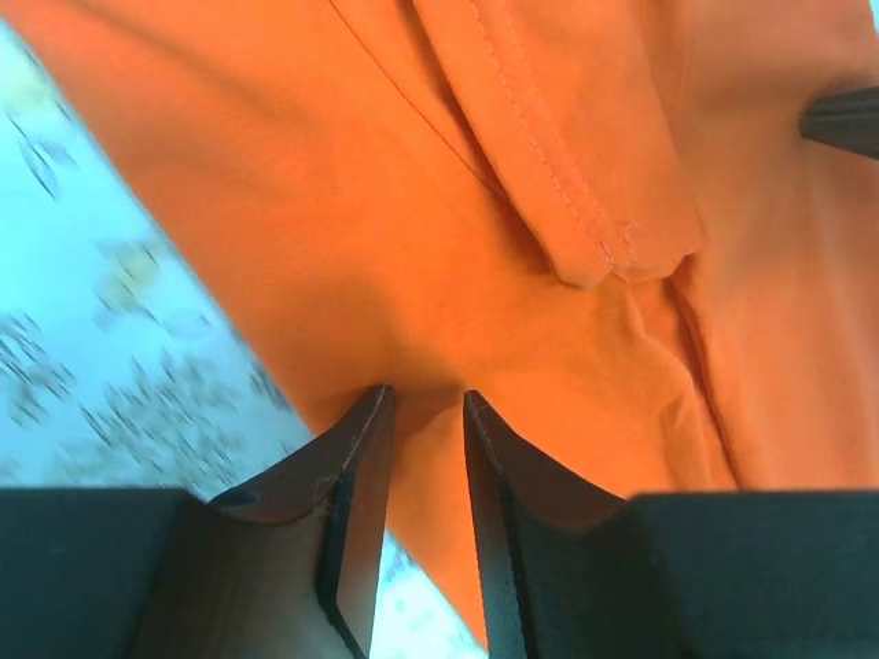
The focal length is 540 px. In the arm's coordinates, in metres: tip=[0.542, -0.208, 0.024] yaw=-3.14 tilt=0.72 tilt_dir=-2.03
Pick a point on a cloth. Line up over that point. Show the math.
Cloth: at (563, 209)
Going straight down, the gripper lands at: (423, 399)
Gap right in the picture ≈ 0.032 m
Gap up in the picture ≈ 0.052 m
Picture right, in the arm's axes = (cos(yaw), sin(yaw)) = (cos(-3.14), sin(-3.14)) = (-1.000, -0.002)
Picture up, in the arm's axes = (-sin(yaw), cos(yaw)) = (0.002, -1.000)
Move = gap right × picture right + gap up × picture up = 0.032 × (-1.000, -0.002) + 0.052 × (0.002, -1.000) = (-0.032, -0.052) m
Goal = tip + move = (0.542, -0.208) + (-0.032, -0.052) = (0.510, -0.260) m
Distance to move = √((-0.032)² + (-0.052)²) = 0.061 m
Lined up before moving (within 0.02 m)? 0.061 ≥ 0.02, so no
